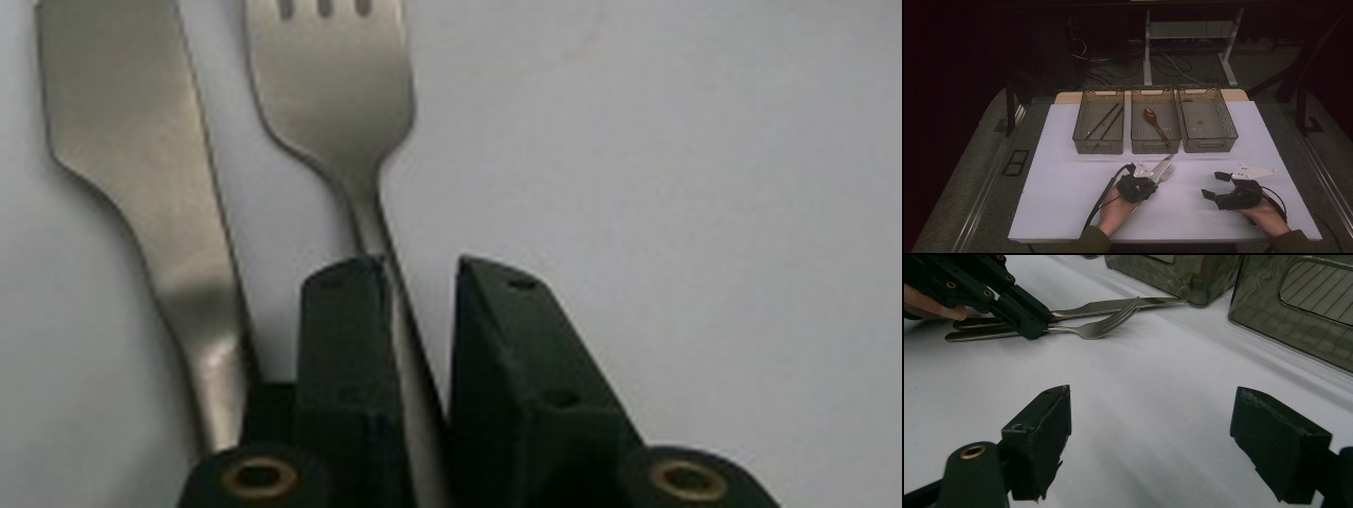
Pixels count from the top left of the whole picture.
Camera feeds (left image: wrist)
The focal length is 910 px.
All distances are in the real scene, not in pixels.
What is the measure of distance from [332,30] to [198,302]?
50 millimetres

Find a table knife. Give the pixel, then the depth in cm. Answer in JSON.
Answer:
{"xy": [122, 93], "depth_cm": 12.1}

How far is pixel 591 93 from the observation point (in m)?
0.142

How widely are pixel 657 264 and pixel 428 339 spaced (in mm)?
41

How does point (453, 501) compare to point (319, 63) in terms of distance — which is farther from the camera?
point (319, 63)

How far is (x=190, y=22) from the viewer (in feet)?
0.440

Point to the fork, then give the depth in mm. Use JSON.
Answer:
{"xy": [328, 30], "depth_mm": 136}

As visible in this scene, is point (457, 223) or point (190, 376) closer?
point (190, 376)

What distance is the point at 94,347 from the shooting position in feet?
0.353

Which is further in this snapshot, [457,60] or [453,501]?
[457,60]

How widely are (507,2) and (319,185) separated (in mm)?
47

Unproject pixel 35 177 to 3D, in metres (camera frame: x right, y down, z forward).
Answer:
(-0.056, -0.011, 0.117)

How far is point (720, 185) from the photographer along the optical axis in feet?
0.452

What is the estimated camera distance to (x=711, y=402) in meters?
0.120

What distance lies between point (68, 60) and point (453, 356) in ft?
0.232

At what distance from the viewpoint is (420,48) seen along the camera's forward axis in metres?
0.140

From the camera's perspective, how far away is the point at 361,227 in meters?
0.123

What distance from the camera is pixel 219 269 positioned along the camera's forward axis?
11.2cm

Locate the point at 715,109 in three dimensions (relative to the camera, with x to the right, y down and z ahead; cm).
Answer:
(4.0, -2.2, 14.5)
